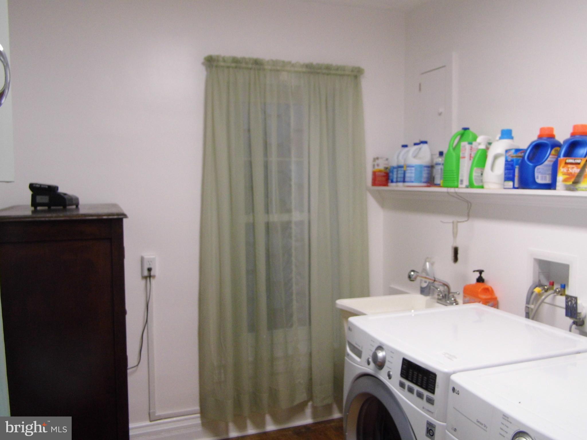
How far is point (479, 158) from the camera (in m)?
2.438
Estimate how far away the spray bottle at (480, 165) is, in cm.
247.0
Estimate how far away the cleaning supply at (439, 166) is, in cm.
270.9
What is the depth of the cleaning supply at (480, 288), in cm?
242.8
